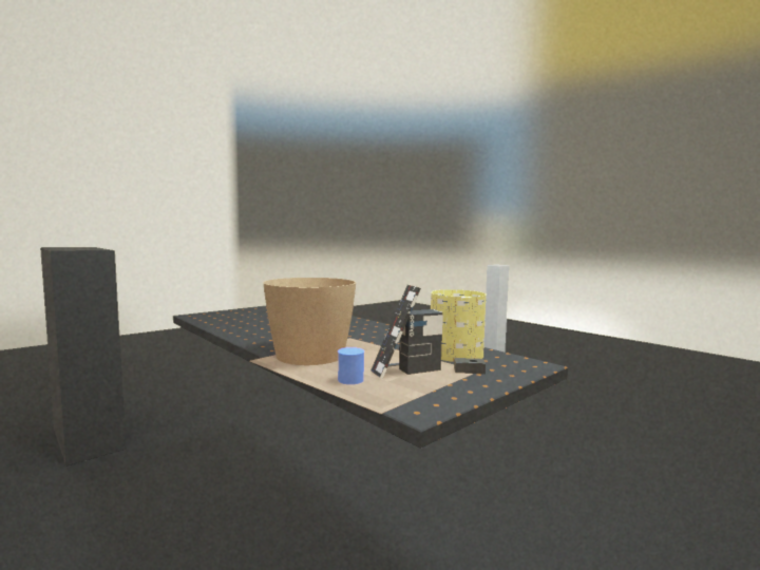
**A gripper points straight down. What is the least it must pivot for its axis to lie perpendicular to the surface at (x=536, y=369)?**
About 0°.

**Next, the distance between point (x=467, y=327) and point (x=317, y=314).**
About 353 mm.

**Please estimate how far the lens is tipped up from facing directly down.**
About 83°.

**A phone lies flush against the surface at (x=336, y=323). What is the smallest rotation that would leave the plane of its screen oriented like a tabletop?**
About 81°.

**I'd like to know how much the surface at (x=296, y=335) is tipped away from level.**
About 80°.

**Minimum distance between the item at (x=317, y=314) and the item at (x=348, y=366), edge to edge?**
About 88 mm.

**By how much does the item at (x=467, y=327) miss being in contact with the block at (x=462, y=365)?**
About 50 mm.

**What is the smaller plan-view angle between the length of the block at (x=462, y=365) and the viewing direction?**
About 86°.

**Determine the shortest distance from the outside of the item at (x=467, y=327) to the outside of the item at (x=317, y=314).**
About 189 mm.

